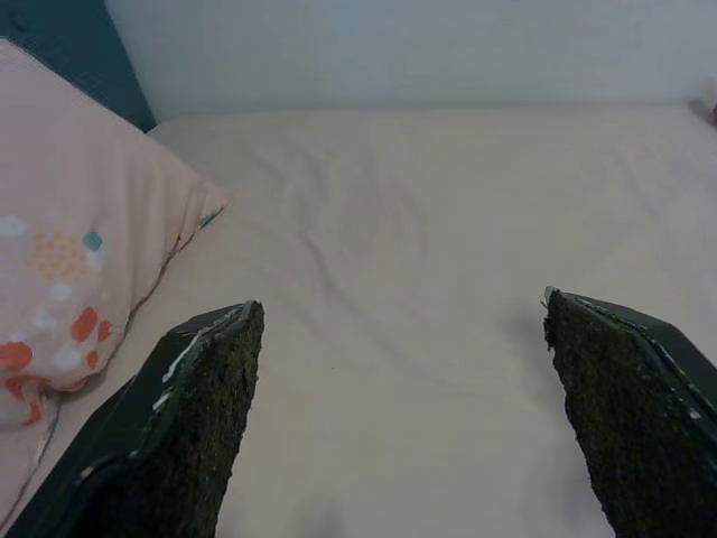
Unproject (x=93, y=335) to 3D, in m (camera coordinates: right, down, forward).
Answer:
(-0.279, 0.068, 0.467)

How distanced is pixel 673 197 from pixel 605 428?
0.681 m

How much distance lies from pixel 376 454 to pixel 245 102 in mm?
789

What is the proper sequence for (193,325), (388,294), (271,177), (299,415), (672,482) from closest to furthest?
(672,482)
(193,325)
(299,415)
(388,294)
(271,177)

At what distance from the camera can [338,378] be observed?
455 millimetres

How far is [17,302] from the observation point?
412mm

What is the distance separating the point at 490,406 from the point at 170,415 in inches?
15.62

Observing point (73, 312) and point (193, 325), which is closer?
point (193, 325)

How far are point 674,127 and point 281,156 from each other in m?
0.697

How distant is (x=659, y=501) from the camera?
65 mm

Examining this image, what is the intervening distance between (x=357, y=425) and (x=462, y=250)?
0.865 ft

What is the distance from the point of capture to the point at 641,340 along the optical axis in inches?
2.85

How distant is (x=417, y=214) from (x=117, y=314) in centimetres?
39.9

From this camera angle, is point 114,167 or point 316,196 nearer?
point 114,167

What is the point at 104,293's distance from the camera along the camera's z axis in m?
0.487

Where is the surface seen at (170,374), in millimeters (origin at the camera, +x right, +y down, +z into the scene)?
(-29, 16, 68)

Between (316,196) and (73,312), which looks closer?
(73,312)

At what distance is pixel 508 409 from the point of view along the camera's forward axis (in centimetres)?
41.2

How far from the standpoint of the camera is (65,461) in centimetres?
5.7

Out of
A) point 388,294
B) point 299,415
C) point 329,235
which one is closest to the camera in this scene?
point 299,415

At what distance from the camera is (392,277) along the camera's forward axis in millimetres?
549

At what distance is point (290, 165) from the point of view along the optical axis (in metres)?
0.781

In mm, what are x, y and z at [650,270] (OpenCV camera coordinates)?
(335, 0, 522)
